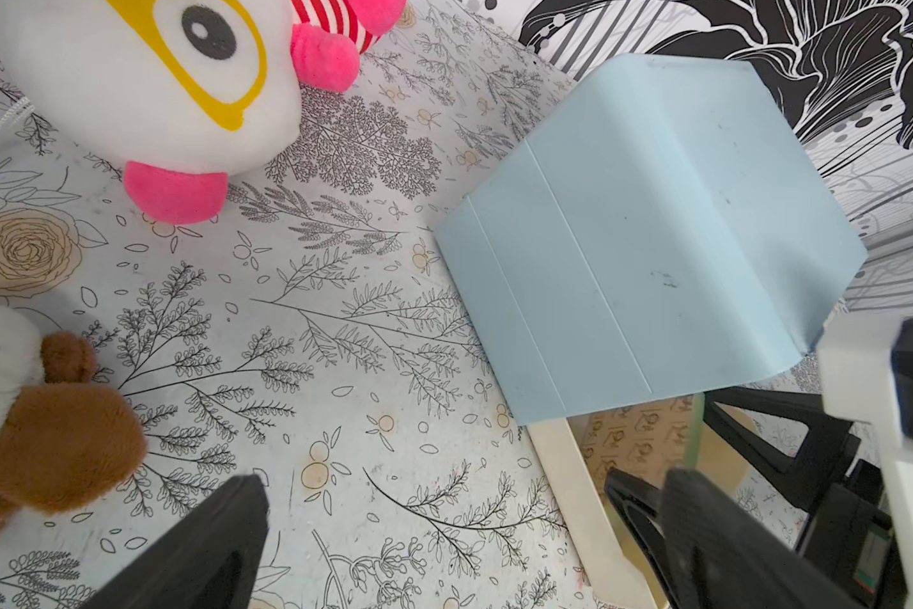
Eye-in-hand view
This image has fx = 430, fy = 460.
Question: Would the pink striped plush toy remain out ahead of the end effector after it moves 70 mm forward? (Y/N)
Answer: Y

Question: Give the two-axis move, ignoring depth, that centers the gripper on the pink striped plush toy. Use millimetres. No need to be exact.
Answer: Move 118 mm left and 81 mm up to align with the pink striped plush toy.

